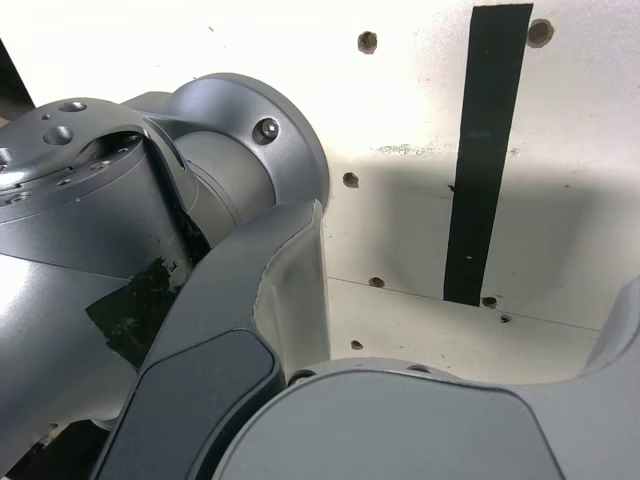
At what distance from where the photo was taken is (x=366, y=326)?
0.884ft

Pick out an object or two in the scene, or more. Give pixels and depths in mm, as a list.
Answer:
- strip (482,151): 172 mm

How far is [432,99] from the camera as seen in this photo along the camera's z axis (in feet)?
0.550

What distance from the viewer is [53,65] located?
0.239 m

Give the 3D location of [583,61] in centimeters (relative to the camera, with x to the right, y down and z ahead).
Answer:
(9.7, -6.5, 14.0)

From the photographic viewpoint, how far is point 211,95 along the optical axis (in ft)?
0.626

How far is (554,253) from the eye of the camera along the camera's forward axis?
18.7 cm

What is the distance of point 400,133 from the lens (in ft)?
0.596

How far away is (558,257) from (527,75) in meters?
0.089

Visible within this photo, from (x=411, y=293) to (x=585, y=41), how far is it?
14.8 cm

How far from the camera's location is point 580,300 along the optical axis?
196 millimetres

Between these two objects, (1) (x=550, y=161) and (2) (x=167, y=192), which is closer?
(2) (x=167, y=192)

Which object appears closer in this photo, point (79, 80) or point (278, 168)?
point (278, 168)

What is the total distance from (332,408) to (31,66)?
297mm

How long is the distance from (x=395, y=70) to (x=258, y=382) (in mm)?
147

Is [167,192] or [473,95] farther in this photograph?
[473,95]

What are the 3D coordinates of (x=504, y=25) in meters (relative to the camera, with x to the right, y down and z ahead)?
(0.069, -0.080, 0.143)

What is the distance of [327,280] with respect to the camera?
25.9 centimetres
